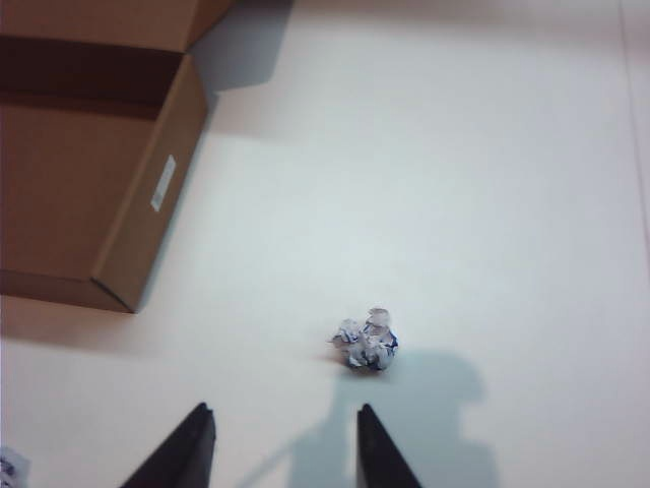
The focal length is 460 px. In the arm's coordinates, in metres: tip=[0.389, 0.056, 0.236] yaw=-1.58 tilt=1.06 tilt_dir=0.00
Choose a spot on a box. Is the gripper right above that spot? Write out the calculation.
Box: at (91, 153)
Where the gripper would land: (318, 475)
Offset right in the image: about -0.195 m
Offset up in the image: about 0.231 m
Image right, in the arm's axes = (cos(yaw), sin(yaw)) = (cos(-1.58), sin(-1.58)) = (-0.009, -1.000)
Image up, in the arm's axes = (-sin(yaw), cos(yaw)) = (1.000, -0.009)
Move = offset right * image right + offset up * image up = -0.195 * (-0.009, -1.000) + 0.231 * (1.000, -0.009) = (0.233, 0.193) m
New position = tip + move = (0.389, 0.056) + (0.233, 0.193) = (0.622, 0.249) m
Distance to move = sqrt(0.233^2 + 0.193^2) = 0.303 m
Lined up (within 0.02 m)? 0.303 >= 0.02, so no
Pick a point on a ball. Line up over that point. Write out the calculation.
Ball: at (367, 342)
Where the gripper would land: (318, 475)
Offset right in the image: about 0.028 m
Offset up in the image: about 0.073 m
Image right, in the arm's axes = (cos(yaw), sin(yaw)) = (cos(-1.58), sin(-1.58)) = (-0.009, -1.000)
Image up, in the arm's axes = (-sin(yaw), cos(yaw)) = (1.000, -0.009)
Move = offset right * image right + offset up * image up = 0.028 * (-0.009, -1.000) + 0.073 * (1.000, -0.009) = (0.073, -0.029) m
New position = tip + move = (0.389, 0.056) + (0.073, -0.029) = (0.462, 0.027) m
Distance to move = sqrt(0.073^2 + (-0.029)^2) = 0.079 m
Lined up before the move (within 0.02 m)? 0.079 >= 0.02, so no
